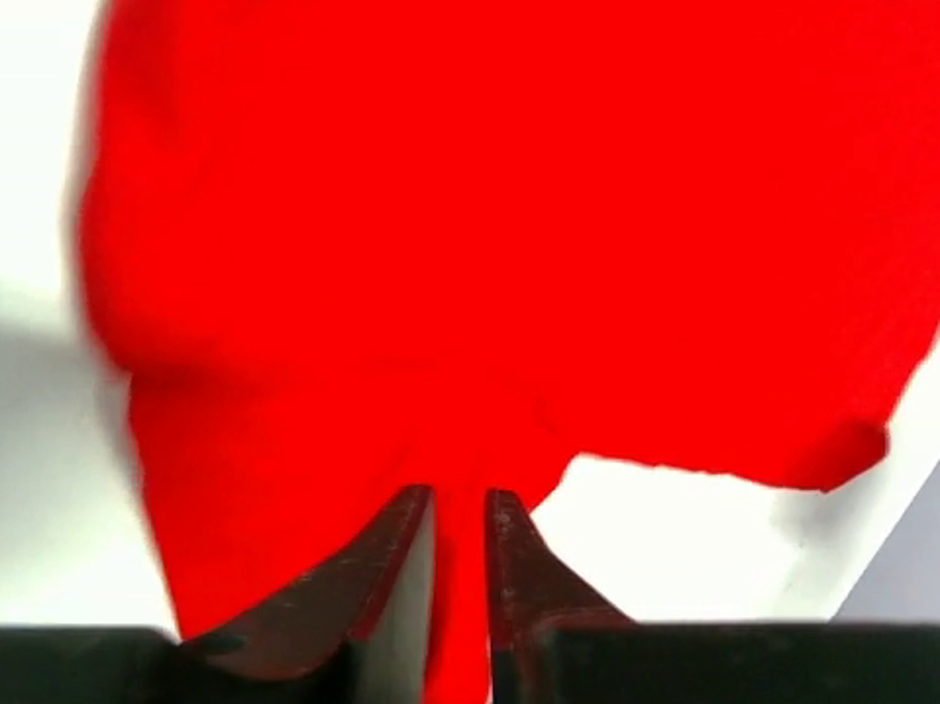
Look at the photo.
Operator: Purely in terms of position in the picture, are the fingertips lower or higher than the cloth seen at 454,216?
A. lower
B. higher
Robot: A.
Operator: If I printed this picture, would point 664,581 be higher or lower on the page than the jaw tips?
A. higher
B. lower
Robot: B.
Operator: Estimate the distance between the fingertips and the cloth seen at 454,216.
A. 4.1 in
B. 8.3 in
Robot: A.
